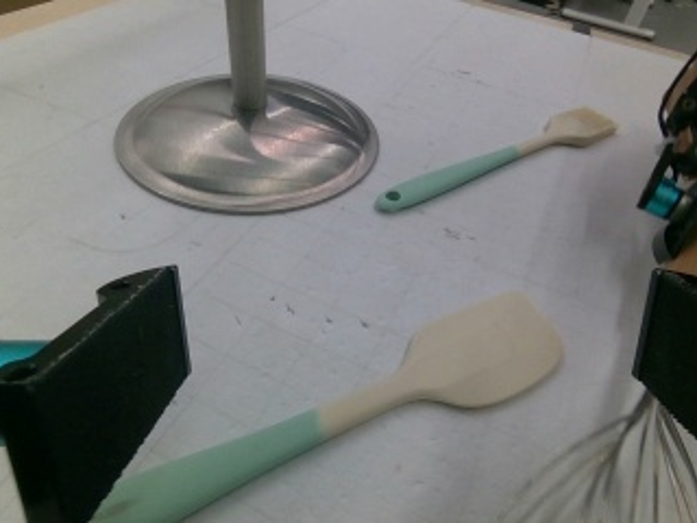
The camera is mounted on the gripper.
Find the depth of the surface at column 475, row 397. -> approximately 0.169m
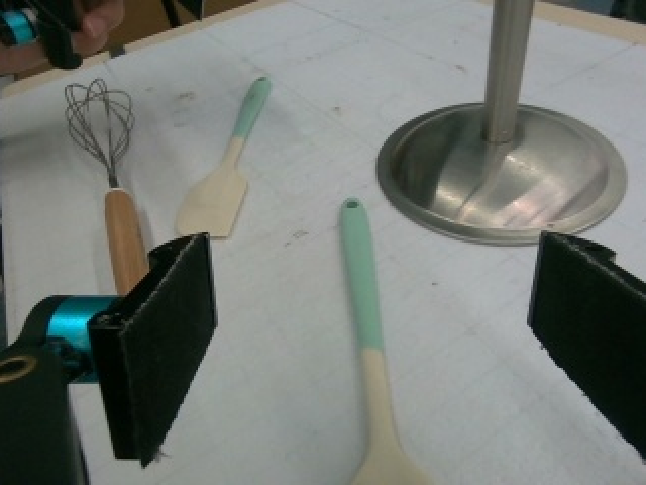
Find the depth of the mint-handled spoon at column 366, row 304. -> approximately 0.210m
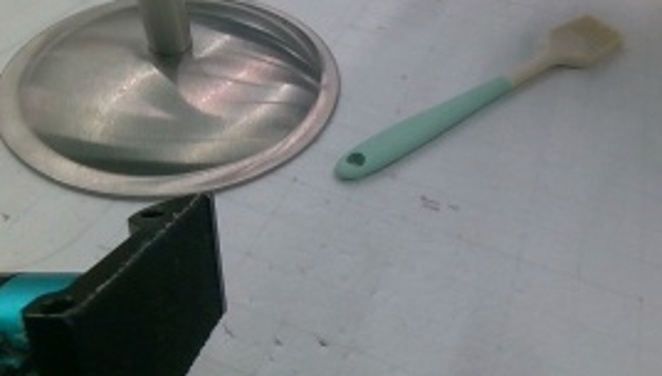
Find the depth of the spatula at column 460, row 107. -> approximately 0.252m
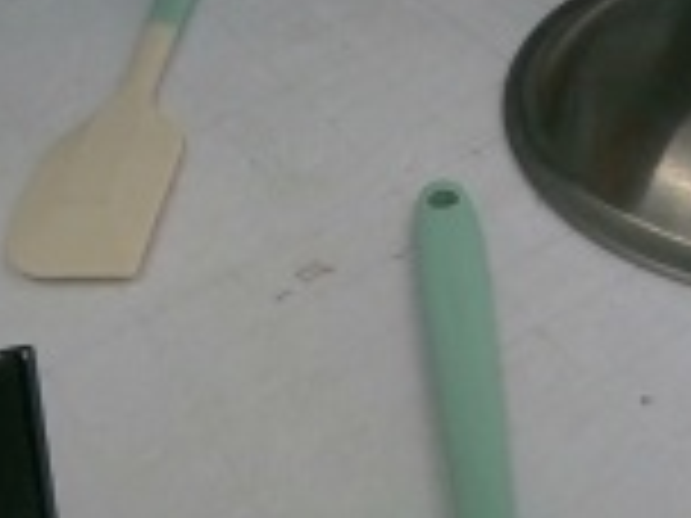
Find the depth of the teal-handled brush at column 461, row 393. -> approximately 0.197m
